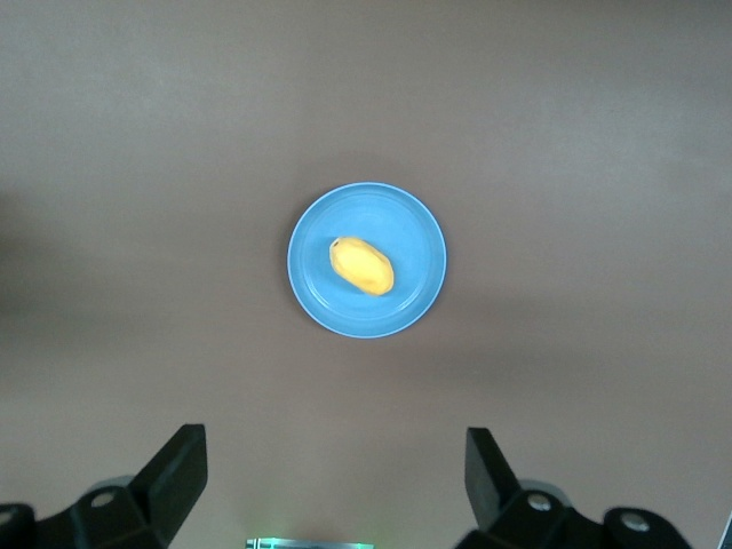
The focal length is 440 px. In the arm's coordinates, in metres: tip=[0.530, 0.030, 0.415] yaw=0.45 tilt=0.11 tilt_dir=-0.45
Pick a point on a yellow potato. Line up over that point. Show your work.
Yellow potato: pixel (357, 260)
Going straight down, the gripper lands at: (335, 265)
Offset right in the picture ≈ 0.026 m
Offset up in the picture ≈ 0.008 m
Picture right, in the arm's axes = (cos(yaw), sin(yaw)) = (cos(0.45), sin(0.45)) = (0.900, 0.435)
Picture up, in the arm's axes = (-sin(yaw), cos(yaw)) = (-0.435, 0.900)
Move = offset right × picture right + offset up × picture up = 0.026 × (0.900, 0.435) + 0.008 × (-0.435, 0.900) = (0.020, 0.019) m
Goal = tip + move = (0.530, 0.030) + (0.020, 0.019) = (0.550, 0.049) m
Length of the move = √(0.020² + 0.019²) = 0.028 m
Lined up before the move (within 0.02 m)? 0.028 ≥ 0.02, so no
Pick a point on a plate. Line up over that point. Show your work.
Plate: pixel (374, 212)
Going straight down, the gripper lands at: (335, 265)
Offset right in the picture ≈ 0.051 m
Offset up in the picture ≈ 0.060 m
Picture right, in the arm's axes = (cos(yaw), sin(yaw)) = (cos(0.45), sin(0.45)) = (0.900, 0.435)
Picture up, in the arm's axes = (-sin(yaw), cos(yaw)) = (-0.435, 0.900)
Move = offset right × picture right + offset up × picture up = 0.051 × (0.900, 0.435) + 0.060 × (-0.435, 0.900) = (0.020, 0.076) m
Goal = tip + move = (0.530, 0.030) + (0.020, 0.076) = (0.550, 0.106) m
Length of the move = √(0.020² + 0.076²) = 0.079 m
Lined up before the move (within 0.02 m)? 0.079 ≥ 0.02, so no
